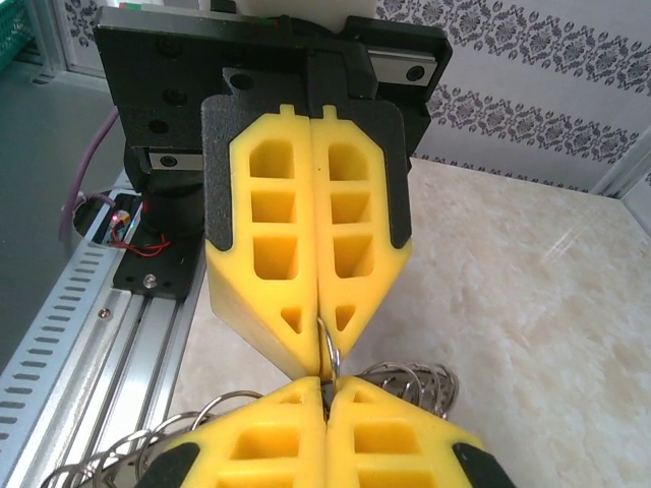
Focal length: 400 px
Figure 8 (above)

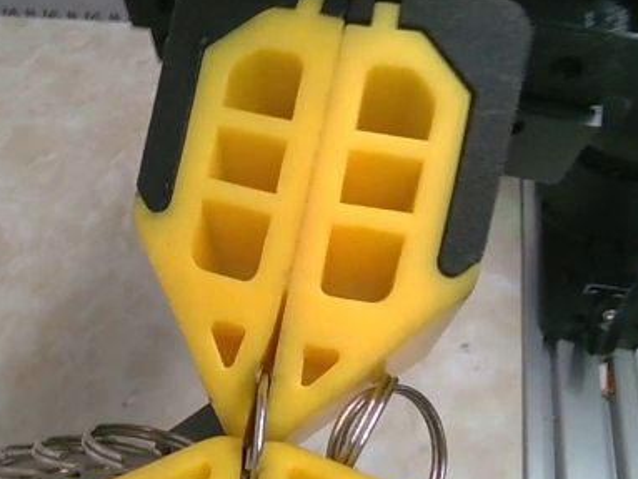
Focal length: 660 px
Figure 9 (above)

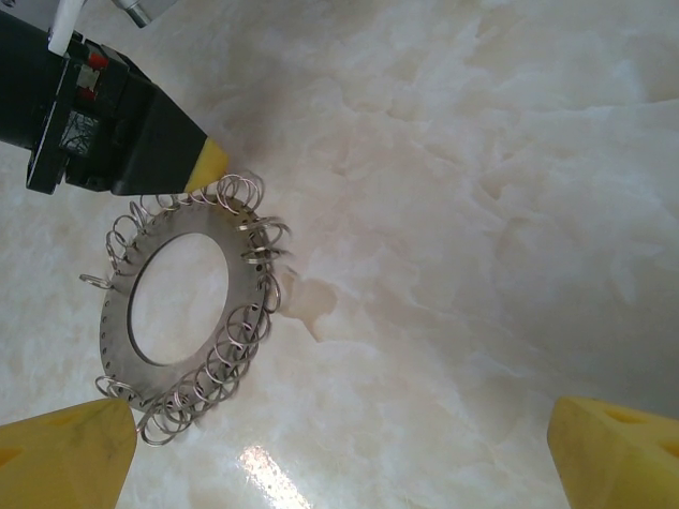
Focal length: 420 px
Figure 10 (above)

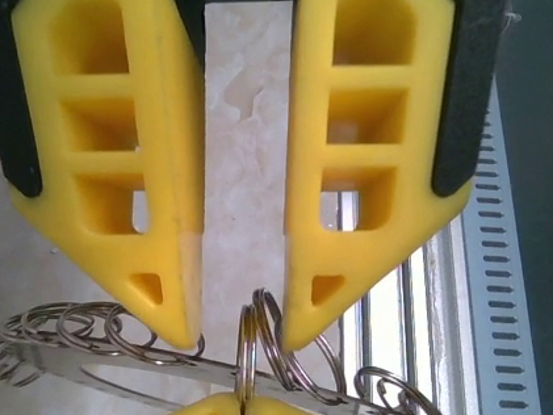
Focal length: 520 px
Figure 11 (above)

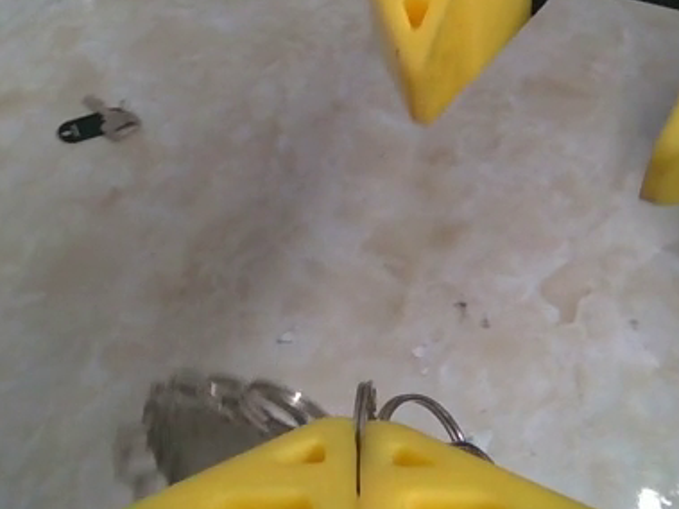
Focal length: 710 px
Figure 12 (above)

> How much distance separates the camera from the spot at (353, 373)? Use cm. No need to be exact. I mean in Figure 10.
~20 centimetres
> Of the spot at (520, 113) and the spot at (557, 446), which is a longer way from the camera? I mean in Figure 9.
The spot at (557, 446)
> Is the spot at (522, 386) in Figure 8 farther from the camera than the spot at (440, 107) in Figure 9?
Yes
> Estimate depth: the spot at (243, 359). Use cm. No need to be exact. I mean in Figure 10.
~23 centimetres
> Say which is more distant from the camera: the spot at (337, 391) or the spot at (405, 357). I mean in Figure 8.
The spot at (405, 357)
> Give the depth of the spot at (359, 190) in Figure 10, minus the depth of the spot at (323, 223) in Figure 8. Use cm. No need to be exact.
14 centimetres
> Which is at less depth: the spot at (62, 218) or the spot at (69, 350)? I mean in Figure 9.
The spot at (69, 350)
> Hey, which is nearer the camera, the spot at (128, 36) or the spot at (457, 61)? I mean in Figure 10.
The spot at (457, 61)
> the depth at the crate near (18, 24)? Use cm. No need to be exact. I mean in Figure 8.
~58 centimetres
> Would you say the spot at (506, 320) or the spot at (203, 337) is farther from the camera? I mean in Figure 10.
The spot at (203, 337)
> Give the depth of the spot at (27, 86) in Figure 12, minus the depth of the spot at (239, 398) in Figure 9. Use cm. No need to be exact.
42 centimetres
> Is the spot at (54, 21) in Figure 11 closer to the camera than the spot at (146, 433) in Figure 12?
Yes
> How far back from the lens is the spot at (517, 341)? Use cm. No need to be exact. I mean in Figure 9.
~40 centimetres
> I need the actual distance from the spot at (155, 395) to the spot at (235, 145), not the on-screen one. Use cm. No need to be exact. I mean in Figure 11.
~19 centimetres
